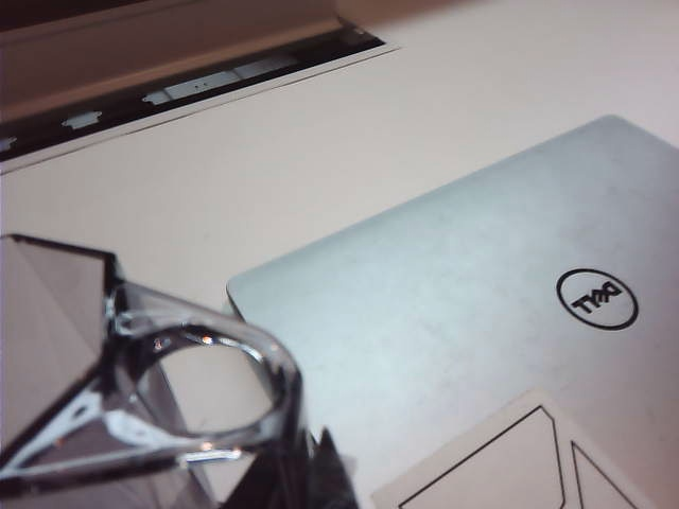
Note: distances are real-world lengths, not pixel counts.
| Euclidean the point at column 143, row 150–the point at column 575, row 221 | 31 cm |
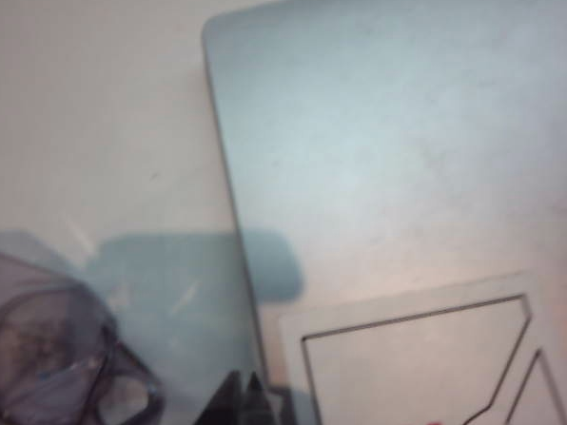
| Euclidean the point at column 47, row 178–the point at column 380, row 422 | 17 cm |
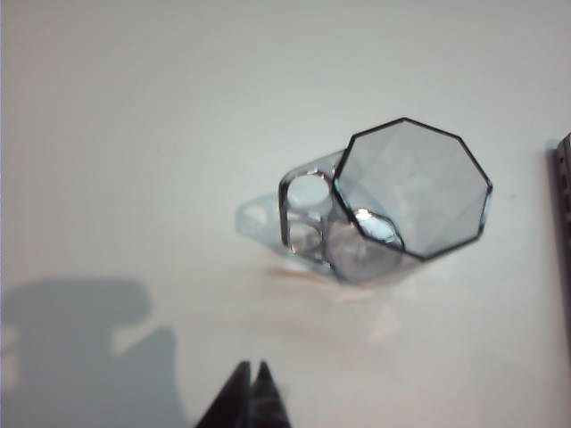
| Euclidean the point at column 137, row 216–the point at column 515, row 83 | 34 cm |
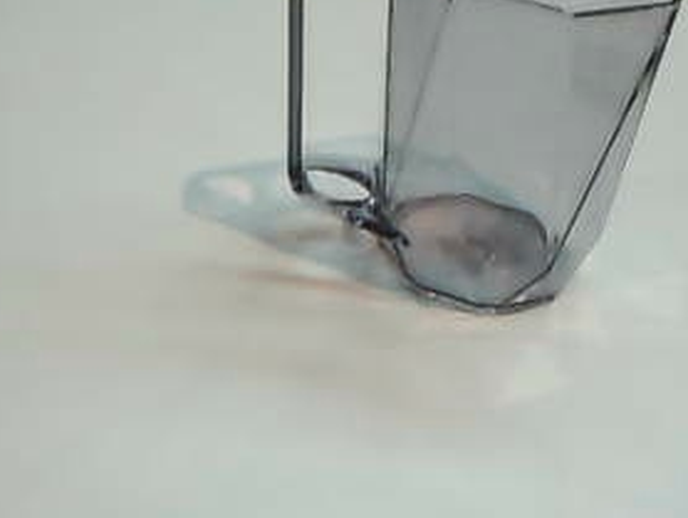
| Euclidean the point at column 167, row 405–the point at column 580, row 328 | 13 cm |
